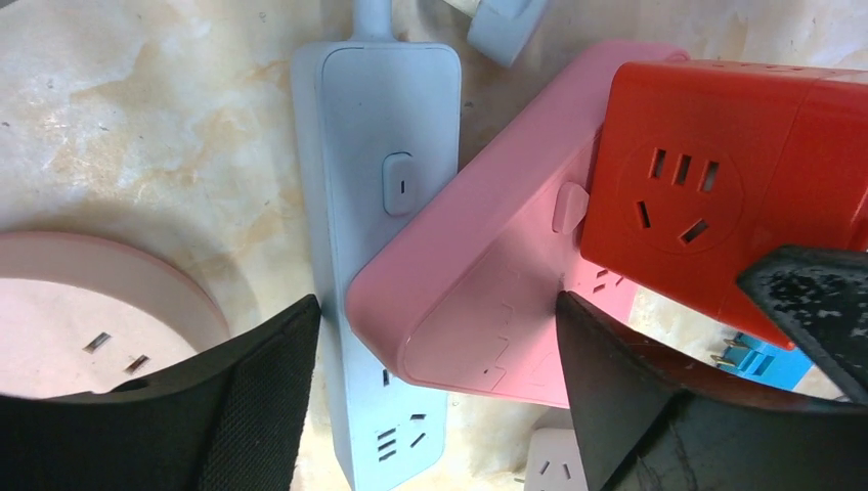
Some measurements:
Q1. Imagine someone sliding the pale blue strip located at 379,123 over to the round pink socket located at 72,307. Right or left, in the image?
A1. left

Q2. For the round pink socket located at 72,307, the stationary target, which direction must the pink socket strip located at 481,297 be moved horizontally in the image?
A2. left

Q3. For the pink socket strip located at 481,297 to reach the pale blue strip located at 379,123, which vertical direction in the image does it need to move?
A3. up

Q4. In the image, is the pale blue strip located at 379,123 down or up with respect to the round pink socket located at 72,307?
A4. up

